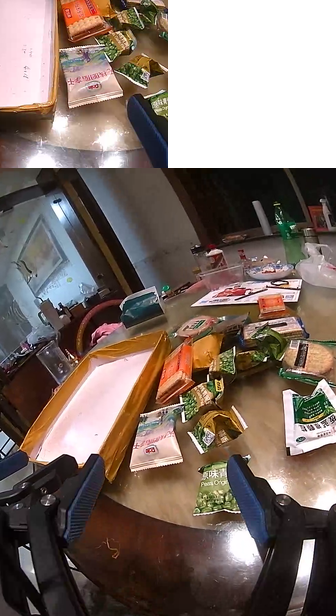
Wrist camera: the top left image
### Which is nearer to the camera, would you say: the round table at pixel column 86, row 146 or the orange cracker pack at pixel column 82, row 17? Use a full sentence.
Checking the round table at pixel column 86, row 146 against the orange cracker pack at pixel column 82, row 17, the one with less depth is the round table.

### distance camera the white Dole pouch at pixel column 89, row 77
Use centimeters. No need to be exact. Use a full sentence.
The distance between the lens and the white Dole pouch at pixel column 89, row 77 is 23 cm.

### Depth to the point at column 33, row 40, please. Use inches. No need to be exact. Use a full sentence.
The distance between the lens and the point at column 33, row 40 is 11 in.

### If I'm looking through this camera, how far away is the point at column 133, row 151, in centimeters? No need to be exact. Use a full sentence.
Relative to the camera, the point at column 133, row 151 sits at a depth of 23 cm.

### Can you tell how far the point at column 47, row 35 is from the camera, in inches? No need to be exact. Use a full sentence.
In this image, the depth of the point at column 47, row 35 is roughly 11 in.

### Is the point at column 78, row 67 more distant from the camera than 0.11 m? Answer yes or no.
Yes.

